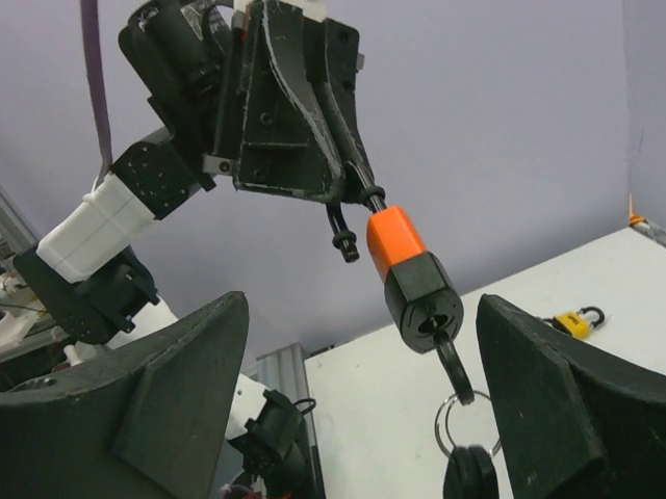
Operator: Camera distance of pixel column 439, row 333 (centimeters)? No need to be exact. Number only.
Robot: 15
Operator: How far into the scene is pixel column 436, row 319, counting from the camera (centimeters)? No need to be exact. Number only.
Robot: 15
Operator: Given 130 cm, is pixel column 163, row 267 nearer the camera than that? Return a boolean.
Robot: true
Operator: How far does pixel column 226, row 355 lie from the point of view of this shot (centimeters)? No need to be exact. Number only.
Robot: 13
